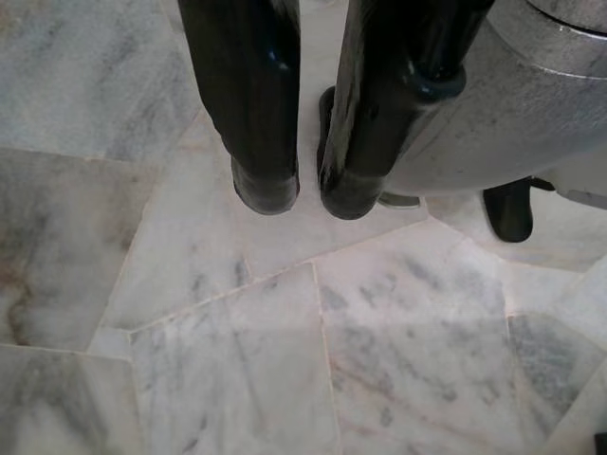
What's the depth of the surface at [290, 299] in this frame? -> 60.7 cm
What's the depth of the surface at [31, 22] in this frame? -> 59.4 cm
What's the depth of the surface at [16, 342] in this frame? -> 58.9 cm
What's the depth of the surface at [38, 248] in this frame? -> 59.1 cm
What's the depth of the surface at [394, 348] in this frame? -> 61.5 cm
What's the depth of the surface at [308, 372] in this frame? -> 60.8 cm
